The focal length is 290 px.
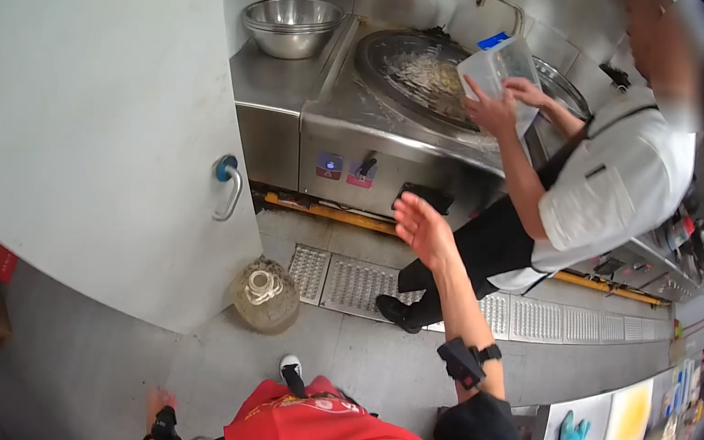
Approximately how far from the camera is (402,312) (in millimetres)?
1424

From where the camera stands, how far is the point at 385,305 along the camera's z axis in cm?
146.0

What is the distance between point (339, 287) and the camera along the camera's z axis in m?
1.474

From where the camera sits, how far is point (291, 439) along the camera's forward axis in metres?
0.212

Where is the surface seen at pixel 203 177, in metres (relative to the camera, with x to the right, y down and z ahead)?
(-0.313, -0.091, 0.543)

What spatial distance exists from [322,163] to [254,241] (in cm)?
40.4

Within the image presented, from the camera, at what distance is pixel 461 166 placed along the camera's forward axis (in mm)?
989

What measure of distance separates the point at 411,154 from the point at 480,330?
0.730m

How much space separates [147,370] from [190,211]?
1.266 m

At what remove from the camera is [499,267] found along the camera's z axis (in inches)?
32.27

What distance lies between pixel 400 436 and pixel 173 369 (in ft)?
4.933

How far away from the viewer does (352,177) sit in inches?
44.55

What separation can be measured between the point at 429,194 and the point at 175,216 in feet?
3.029

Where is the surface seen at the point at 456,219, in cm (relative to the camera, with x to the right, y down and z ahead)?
(44.7, 0.0, 116.2)

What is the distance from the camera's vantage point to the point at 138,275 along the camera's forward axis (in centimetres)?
58.5

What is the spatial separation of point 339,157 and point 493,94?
62.9 cm

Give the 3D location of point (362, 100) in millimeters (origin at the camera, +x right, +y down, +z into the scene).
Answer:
(49, -471, 1061)

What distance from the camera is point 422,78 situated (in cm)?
113.2
